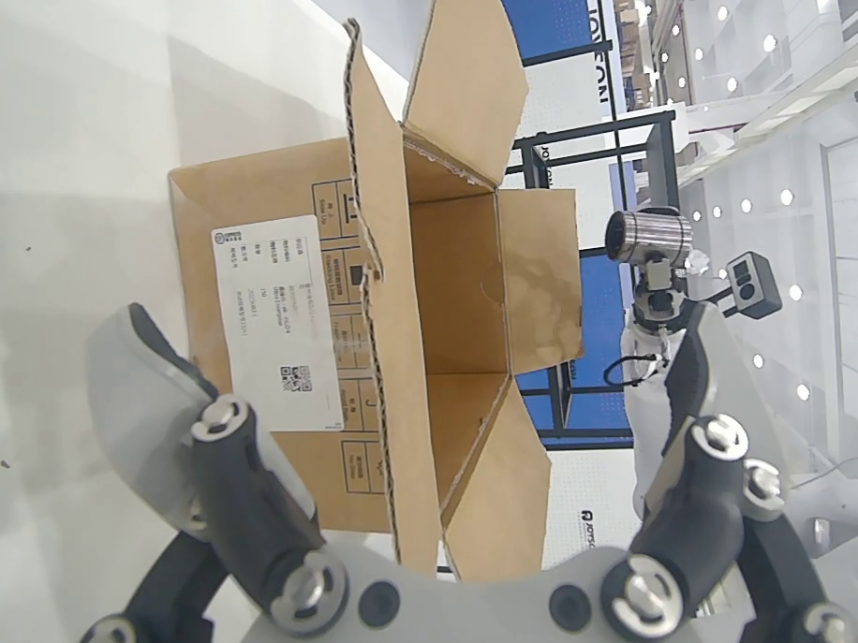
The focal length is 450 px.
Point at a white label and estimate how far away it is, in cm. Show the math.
Pixel: (266, 266)
Edges: (263, 222), (290, 429)
Size in the image = sqrt((290 - 263)**2 + (429 - 222)**2) = 209 px
True size ~ 12.7 cm
Distance from the camera = focal length * true size / size in the image = 450 * 12.7 / 209 = 27.3 cm
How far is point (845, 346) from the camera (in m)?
4.44
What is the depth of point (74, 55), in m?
0.23
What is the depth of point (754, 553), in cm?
7.3
